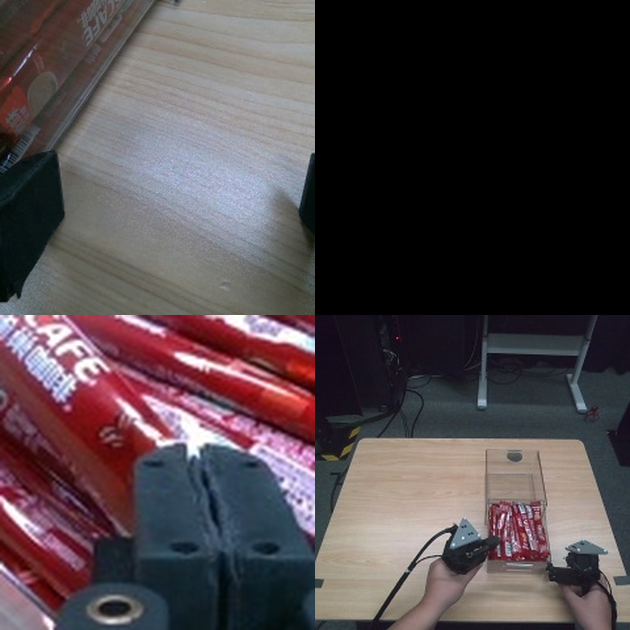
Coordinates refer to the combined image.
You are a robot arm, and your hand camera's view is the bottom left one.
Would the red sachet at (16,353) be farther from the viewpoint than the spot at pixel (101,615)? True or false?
True.
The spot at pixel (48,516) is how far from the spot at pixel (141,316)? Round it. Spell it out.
Seven centimetres.
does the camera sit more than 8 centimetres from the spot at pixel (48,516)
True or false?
True.
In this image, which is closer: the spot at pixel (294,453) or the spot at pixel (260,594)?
The spot at pixel (260,594).
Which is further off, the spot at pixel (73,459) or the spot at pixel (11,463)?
The spot at pixel (11,463).
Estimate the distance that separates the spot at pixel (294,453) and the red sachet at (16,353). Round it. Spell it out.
Seven centimetres.
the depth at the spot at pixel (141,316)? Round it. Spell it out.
Eighteen centimetres.
